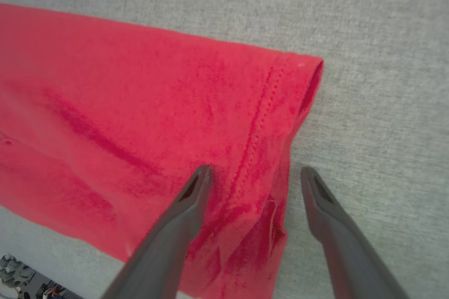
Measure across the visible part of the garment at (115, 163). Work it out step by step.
True span: about 14.1 cm
Opposite edges: (100, 249), (140, 26)
Span in pixels = sqrt((140 - 100)^2 + (249 - 26)^2) = 227 px
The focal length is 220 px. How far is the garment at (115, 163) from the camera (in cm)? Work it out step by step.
Distance = focal length * true span / span in pixels = 220 * 14.1 / 227 = 13.7 cm
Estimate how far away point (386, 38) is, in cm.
9.5
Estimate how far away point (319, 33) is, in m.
0.102
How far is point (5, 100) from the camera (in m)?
0.152
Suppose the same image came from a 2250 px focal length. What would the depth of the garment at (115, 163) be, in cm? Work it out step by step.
Distance = focal length * true span / span in pixels = 2250 * 14.1 / 227 = 139.8 cm
